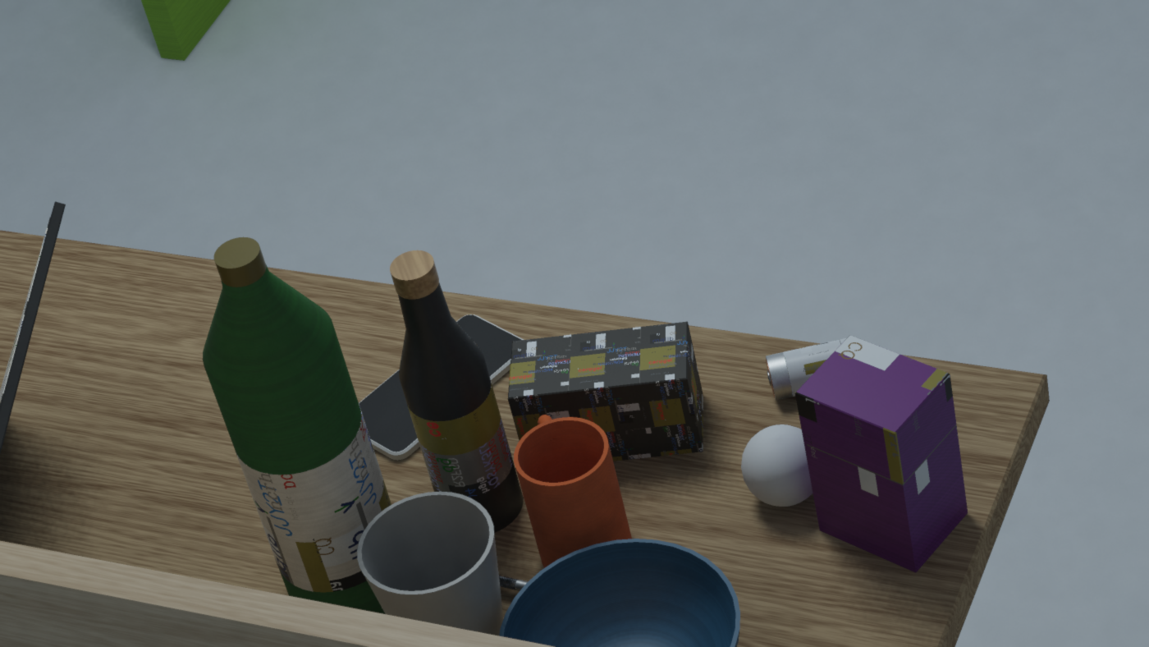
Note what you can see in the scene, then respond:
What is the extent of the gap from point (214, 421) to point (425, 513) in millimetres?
311

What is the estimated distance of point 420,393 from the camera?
1896 mm

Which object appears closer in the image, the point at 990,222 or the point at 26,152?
the point at 990,222

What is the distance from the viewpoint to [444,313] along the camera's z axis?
1874 mm

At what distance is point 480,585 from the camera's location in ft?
5.975

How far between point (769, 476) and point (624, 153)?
1519 millimetres

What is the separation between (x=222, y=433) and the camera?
6.936ft

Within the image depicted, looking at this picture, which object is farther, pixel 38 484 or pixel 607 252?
pixel 607 252

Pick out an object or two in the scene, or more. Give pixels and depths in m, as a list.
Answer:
- ball [777, 466]: 1.913 m
- bottle [294, 428]: 1.812 m

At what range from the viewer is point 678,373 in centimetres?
196.3

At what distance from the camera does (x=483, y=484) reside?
195.2cm

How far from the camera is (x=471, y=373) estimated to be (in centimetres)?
189.7

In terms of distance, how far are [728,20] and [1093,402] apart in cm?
85.3

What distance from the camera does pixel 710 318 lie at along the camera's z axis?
124.02 inches

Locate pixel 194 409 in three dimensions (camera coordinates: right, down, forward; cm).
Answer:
(-29.1, 6.6, 214.1)

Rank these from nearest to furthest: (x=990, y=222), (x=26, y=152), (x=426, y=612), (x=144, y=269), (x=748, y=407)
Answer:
(x=426, y=612) < (x=748, y=407) < (x=144, y=269) < (x=990, y=222) < (x=26, y=152)

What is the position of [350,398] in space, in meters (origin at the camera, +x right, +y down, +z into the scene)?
(-0.148, 0.049, 1.841)

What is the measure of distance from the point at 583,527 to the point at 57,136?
6.286ft
